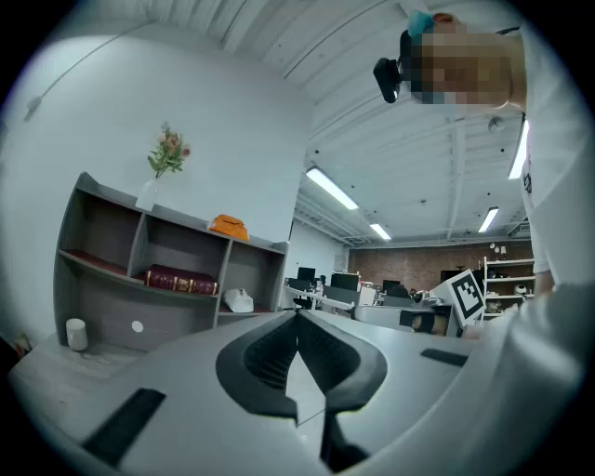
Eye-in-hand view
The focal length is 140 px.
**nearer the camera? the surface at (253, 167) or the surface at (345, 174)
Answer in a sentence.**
That would be the surface at (253, 167).

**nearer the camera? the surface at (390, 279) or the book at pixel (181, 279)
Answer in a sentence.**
That would be the book at pixel (181, 279).

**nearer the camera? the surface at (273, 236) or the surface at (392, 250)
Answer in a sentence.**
That would be the surface at (273, 236).

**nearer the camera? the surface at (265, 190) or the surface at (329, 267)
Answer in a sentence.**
That would be the surface at (265, 190).

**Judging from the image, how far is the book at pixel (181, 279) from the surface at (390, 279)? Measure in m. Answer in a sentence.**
I get 5.20 m.

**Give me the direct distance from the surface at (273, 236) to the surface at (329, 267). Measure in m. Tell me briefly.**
Close to 4.31 m.

